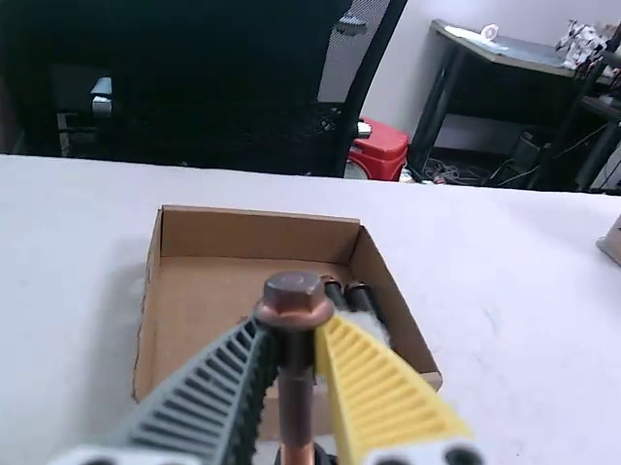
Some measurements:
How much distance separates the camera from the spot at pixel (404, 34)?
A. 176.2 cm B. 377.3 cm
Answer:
A
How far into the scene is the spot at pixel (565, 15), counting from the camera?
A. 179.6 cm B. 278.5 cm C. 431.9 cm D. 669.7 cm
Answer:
A
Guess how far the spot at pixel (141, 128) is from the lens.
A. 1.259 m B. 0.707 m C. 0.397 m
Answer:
B
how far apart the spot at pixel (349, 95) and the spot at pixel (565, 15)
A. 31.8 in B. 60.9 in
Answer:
B
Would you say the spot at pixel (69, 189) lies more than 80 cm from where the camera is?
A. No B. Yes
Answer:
A
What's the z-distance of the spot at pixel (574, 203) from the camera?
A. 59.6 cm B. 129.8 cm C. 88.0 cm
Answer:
A
